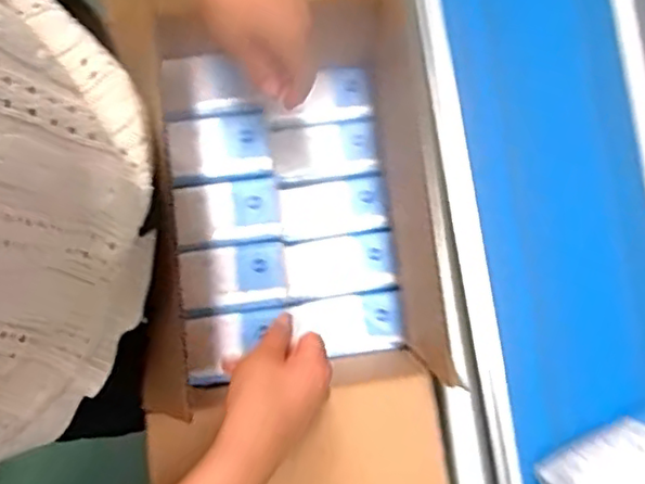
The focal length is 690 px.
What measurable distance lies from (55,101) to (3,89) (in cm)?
3.4

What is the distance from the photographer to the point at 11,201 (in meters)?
0.27

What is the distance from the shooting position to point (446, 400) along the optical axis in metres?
0.55

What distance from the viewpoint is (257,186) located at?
671mm

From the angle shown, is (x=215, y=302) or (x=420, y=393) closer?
(x=420, y=393)

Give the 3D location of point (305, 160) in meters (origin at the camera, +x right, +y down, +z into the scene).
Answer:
(-0.019, -0.090, 0.758)

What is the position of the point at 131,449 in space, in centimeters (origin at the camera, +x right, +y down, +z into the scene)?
(-37.2, 40.4, 137.5)

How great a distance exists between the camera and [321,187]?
2.490 ft

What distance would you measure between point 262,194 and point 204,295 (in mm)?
112

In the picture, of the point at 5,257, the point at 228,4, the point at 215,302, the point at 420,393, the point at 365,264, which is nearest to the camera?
the point at 5,257

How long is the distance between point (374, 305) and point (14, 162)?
1.696 ft

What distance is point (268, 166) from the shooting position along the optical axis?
67.0 centimetres

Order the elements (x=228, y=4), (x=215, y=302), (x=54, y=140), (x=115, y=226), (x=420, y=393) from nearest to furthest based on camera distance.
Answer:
(x=54, y=140) → (x=115, y=226) → (x=228, y=4) → (x=420, y=393) → (x=215, y=302)

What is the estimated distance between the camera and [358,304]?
0.75m

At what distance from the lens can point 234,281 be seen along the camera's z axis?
2.184 ft

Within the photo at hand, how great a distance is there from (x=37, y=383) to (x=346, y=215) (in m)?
0.42

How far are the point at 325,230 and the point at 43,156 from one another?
0.48 meters

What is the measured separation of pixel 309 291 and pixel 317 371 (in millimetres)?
276

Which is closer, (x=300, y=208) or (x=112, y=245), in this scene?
(x=112, y=245)

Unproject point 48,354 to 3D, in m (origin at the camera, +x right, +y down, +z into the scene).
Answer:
(-0.152, 0.062, 0.390)

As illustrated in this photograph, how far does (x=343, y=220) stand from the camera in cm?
75.6

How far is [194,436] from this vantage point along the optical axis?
1.877 ft
